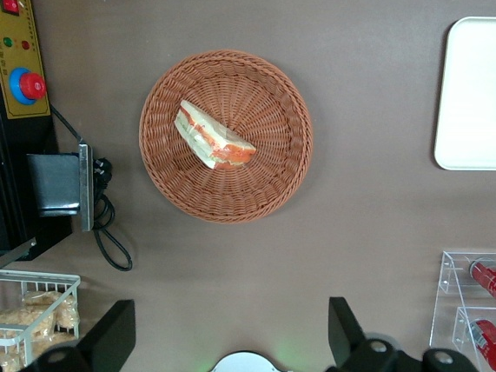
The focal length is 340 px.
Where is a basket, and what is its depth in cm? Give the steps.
Position in the image: (157, 150)
Edges: (139, 136), (312, 136)
Span in pixels = 312 - 139 = 173 px
True span ≈ 29.3 cm
Depth = focal length · true span / span in pixels = 340 · 29.3 / 173 = 57.6 cm
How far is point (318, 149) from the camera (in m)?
0.624
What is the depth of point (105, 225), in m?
0.632
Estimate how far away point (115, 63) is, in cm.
59.3
